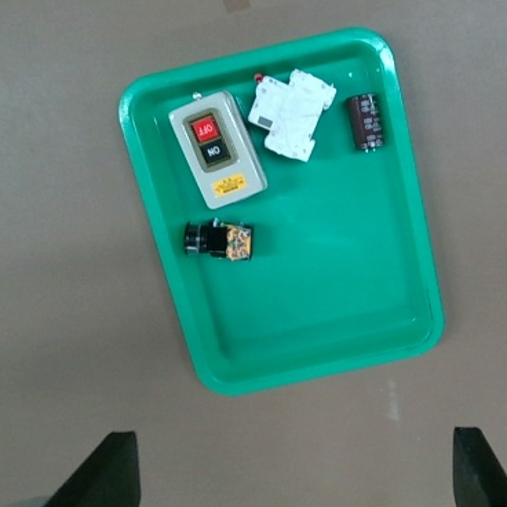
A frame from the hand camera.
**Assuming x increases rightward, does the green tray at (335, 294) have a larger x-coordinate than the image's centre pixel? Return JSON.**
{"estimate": "yes"}

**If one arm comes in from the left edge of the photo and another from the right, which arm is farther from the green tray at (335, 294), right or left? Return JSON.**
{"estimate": "left"}

